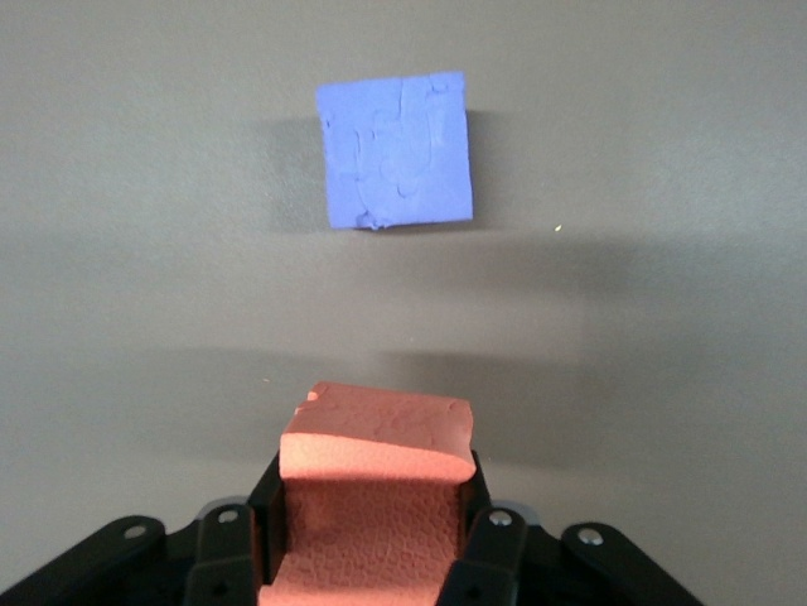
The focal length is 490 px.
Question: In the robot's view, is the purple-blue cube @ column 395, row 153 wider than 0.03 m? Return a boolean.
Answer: True

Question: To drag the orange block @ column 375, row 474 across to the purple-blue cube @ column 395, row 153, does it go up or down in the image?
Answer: Up

